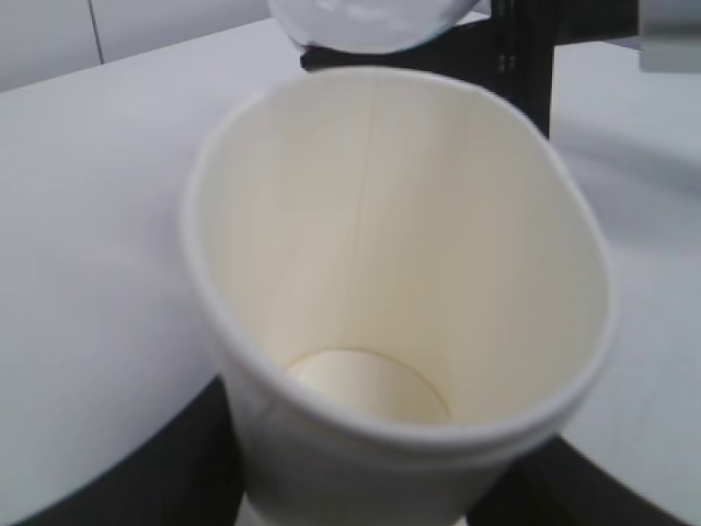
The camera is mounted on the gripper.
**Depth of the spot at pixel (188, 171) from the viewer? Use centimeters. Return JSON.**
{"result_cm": 28.9}

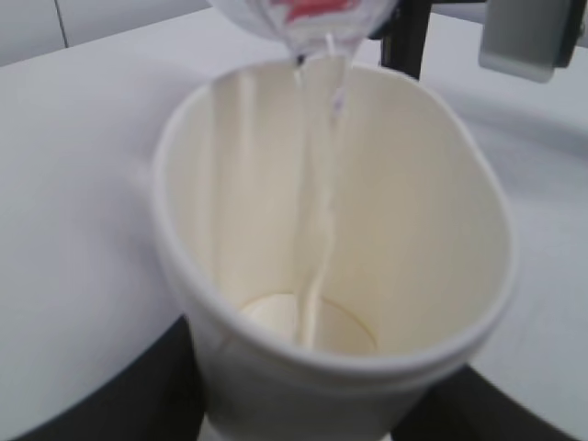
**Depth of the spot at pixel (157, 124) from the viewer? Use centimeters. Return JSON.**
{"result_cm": 30.0}

